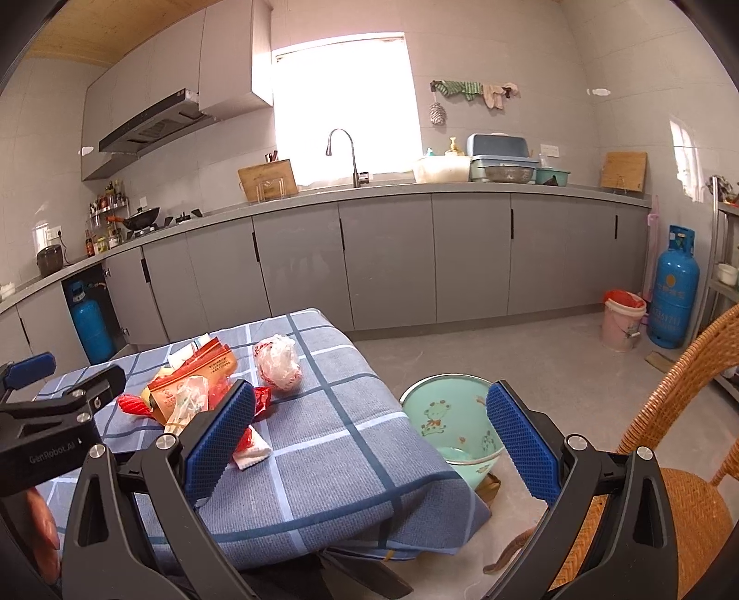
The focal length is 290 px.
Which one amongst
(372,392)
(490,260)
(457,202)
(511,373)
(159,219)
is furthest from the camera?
(159,219)

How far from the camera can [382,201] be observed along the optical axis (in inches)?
48.23

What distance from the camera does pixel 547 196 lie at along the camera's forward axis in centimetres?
117.8

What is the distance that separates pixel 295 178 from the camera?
5.526 feet

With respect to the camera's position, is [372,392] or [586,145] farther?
[586,145]

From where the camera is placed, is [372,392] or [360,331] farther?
[360,331]

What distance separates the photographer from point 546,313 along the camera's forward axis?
1.44 meters

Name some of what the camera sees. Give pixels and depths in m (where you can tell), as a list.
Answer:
- pink bucket (624, 319)
- blue gas cylinder (677, 286)
- mint green bin (451, 425): 0.596 m
- wicker chair (699, 507)
- counter (416, 189): 1.192 m

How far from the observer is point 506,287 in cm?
137.1

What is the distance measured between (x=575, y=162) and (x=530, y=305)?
4.270 feet

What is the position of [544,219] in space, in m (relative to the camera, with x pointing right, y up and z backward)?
(0.897, 0.432, -1.226)

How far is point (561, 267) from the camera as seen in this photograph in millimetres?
1320

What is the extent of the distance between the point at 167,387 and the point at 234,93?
164.7cm

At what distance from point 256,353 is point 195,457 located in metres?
0.38

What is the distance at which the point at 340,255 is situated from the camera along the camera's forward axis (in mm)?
1321

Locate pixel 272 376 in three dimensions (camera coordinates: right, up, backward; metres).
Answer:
(-0.138, -0.103, -0.381)

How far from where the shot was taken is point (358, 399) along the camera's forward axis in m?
0.38

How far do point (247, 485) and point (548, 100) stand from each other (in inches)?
99.72
